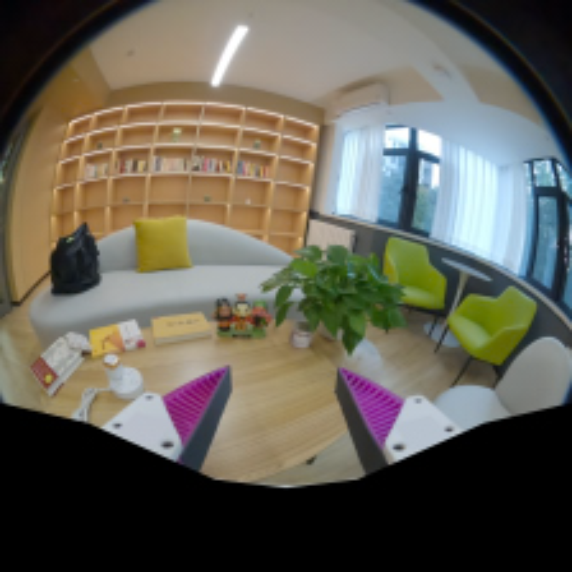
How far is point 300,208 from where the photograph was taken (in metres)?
3.301

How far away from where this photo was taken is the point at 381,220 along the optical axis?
2943 mm

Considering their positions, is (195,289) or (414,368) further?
(414,368)

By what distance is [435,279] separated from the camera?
1.879m

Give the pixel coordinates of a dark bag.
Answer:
(75,259)

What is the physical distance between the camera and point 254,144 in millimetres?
2608

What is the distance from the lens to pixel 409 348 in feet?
5.418

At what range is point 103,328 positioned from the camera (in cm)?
55.8

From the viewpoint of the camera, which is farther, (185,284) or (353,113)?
(353,113)

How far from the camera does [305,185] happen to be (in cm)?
311.1

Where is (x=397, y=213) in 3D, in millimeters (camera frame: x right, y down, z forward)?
(1543, -1001, 2731)

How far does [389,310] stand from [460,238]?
238.7 centimetres

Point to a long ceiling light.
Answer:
(231, 52)

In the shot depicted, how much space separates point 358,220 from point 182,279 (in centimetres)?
225.8

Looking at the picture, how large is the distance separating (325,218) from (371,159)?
1113 millimetres

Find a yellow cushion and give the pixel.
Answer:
[162,243]

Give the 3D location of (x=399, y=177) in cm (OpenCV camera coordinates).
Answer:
(158.1, -150.1, 256.2)

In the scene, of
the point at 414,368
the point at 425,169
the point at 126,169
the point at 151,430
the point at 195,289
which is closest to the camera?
the point at 151,430

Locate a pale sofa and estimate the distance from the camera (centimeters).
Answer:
(180, 282), 119.5 centimeters

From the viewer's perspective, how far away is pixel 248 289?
123.9cm

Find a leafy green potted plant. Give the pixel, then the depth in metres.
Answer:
[333, 289], 0.648 metres

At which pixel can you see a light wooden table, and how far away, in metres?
(269,384), 0.551 metres

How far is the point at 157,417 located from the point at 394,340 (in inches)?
79.05
